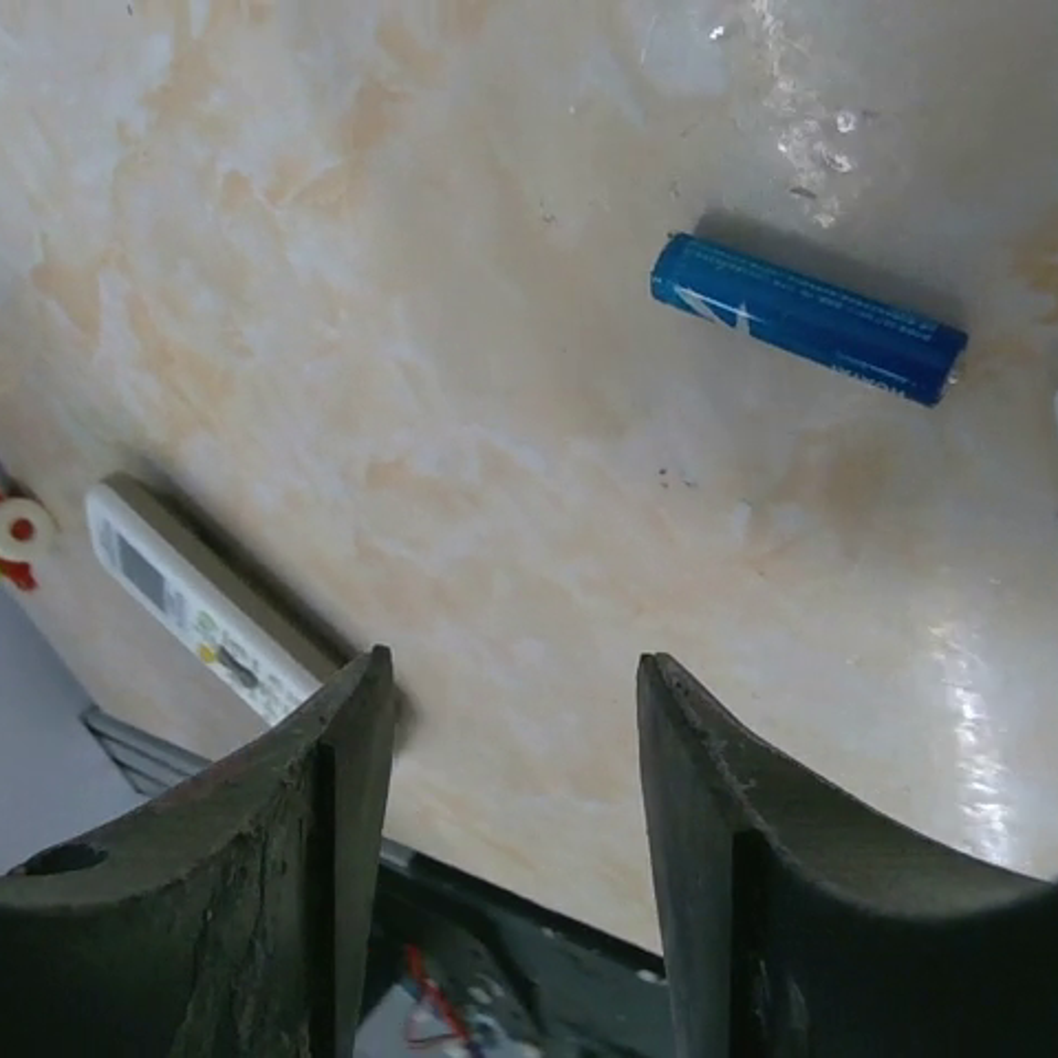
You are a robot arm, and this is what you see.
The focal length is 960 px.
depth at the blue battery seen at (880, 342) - 12.1 cm
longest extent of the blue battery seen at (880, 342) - 4.2 cm
